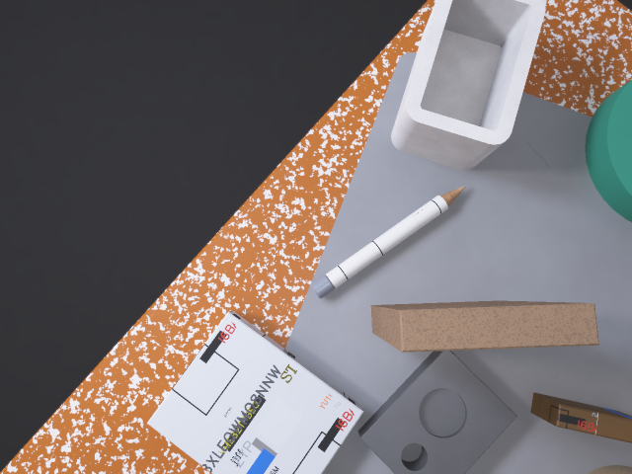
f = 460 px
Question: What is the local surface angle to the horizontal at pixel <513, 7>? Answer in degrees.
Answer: 90

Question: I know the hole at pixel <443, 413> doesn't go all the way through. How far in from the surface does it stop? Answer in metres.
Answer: 0.003

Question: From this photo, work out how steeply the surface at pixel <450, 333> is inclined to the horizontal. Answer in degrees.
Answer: 0

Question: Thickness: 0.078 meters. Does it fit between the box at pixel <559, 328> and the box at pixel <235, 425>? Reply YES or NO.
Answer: NO

